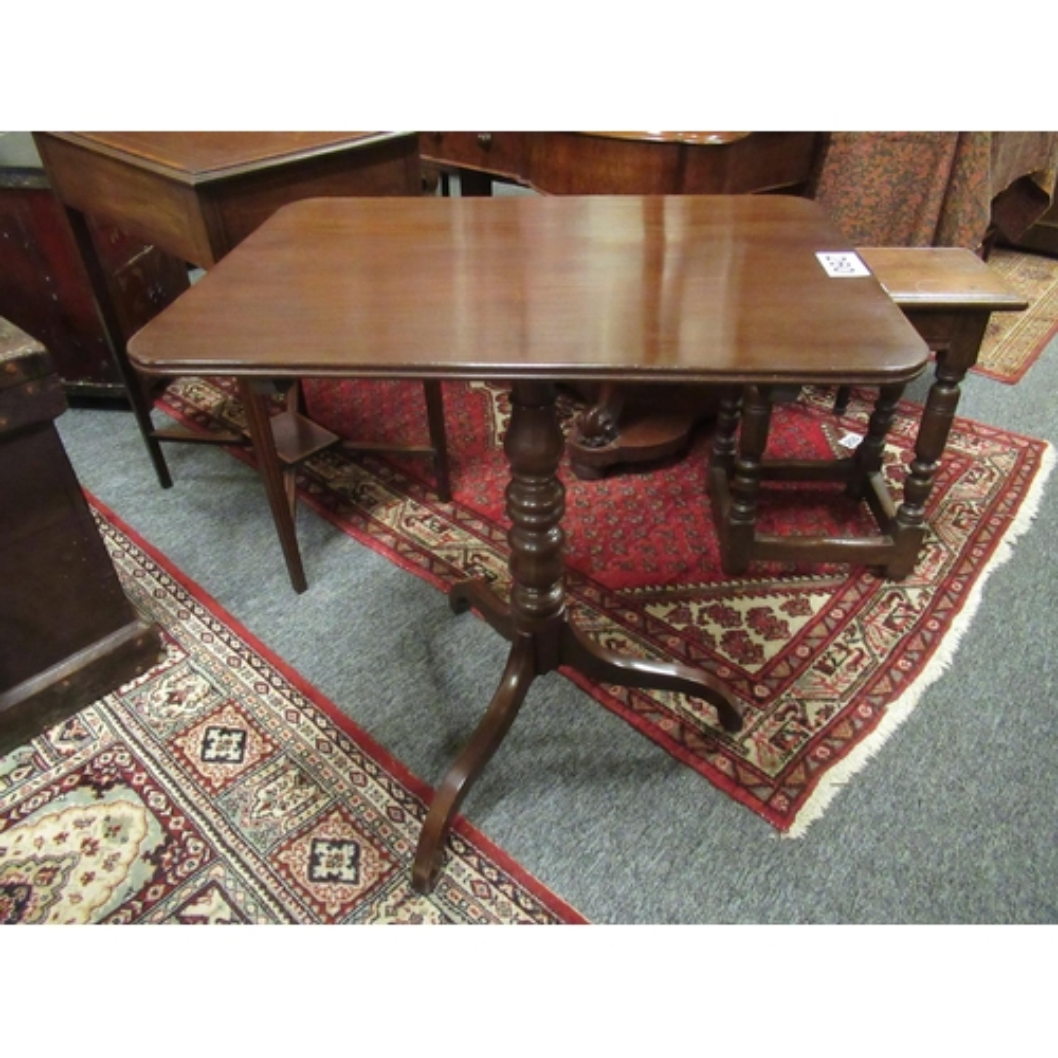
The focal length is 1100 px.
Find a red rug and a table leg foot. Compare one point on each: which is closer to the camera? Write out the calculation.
Red rug: at (678, 585), depth ~ 161.0 cm
Table leg foot: at (472, 762), depth ~ 126.4 cm
Comparison: 126.4 < 161.0
Closer to the camera: table leg foot
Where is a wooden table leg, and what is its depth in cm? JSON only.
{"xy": [540, 618], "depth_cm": 128.9}
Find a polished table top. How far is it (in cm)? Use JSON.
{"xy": [536, 297], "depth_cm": 103.6}
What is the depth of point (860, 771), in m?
1.335
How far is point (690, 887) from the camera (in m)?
1.218
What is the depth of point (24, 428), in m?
1.272
